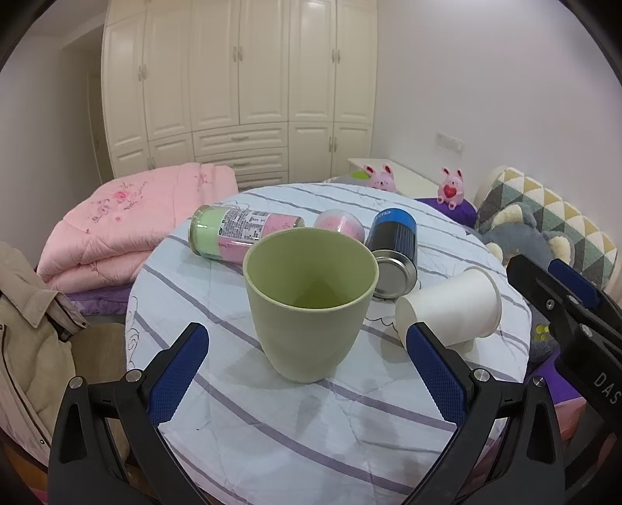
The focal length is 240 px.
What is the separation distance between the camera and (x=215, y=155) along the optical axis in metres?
1.709

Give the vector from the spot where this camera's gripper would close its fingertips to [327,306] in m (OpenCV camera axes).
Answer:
(0.018, 0.006, 0.062)

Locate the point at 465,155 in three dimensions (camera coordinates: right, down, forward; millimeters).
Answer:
(896, -562, 1045)

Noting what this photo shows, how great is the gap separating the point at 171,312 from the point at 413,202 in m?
0.471

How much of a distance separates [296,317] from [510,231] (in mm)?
866

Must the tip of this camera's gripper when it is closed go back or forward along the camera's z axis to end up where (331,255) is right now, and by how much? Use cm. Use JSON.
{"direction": "forward", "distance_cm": 3.9}

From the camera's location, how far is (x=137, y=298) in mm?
234

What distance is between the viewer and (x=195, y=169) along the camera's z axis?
1214 mm

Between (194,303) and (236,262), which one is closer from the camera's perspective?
(194,303)

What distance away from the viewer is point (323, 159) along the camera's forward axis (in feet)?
6.492

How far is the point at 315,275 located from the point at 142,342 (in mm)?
183

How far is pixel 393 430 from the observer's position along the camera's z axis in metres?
0.132

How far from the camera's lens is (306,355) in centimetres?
13.2

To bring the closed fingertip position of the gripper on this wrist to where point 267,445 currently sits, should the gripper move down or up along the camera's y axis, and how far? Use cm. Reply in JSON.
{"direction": "down", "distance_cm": 9.5}

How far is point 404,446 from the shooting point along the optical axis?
11.9 cm

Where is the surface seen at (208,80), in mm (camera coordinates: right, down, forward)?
(-733, -1318, 1336)

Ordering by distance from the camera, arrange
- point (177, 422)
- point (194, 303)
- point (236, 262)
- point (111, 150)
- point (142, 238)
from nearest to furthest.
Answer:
point (177, 422) < point (194, 303) < point (236, 262) < point (142, 238) < point (111, 150)

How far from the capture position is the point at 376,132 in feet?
6.087

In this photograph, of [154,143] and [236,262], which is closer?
[236,262]

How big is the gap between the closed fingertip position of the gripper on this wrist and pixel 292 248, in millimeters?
55

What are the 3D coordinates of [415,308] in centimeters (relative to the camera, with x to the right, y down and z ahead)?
(8.6, 4.1, 17.0)

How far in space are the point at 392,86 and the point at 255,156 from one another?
50.10 inches

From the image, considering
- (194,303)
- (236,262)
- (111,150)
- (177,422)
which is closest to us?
(177,422)

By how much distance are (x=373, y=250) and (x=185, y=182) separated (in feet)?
3.594

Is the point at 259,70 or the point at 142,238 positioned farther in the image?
the point at 259,70

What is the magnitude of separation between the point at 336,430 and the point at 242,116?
195.8 centimetres

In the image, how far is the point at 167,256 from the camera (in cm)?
30.0
